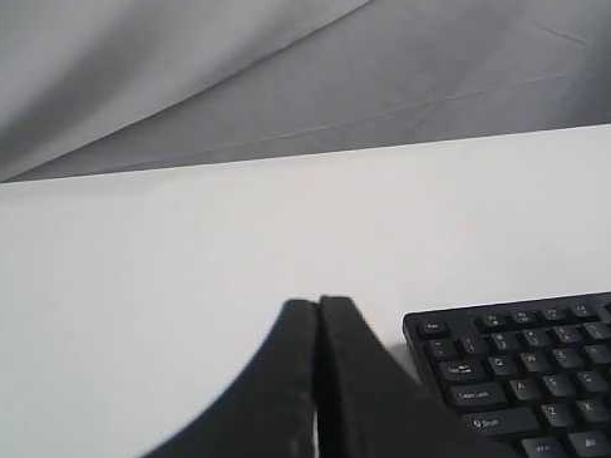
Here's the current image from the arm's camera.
Please verify whether the lens is less than 6 inches from point (195,410). Answer yes or no.
Answer: no
farther from camera: point (42,230) or point (456,360)?
Answer: point (42,230)
In terms of distance to the camera, which is greater: point (575,109) or point (497,304)?
Answer: point (575,109)
Point (175,67) — depth?
Answer: approximately 34.4 inches
Give me the range from the camera to point (43,232).
Answer: approximately 21.0 inches
How far from point (42,230) is point (456,360)?
Answer: approximately 14.6 inches
what's the real distance point (195,410) to point (575,109)
Answer: approximately 35.1 inches
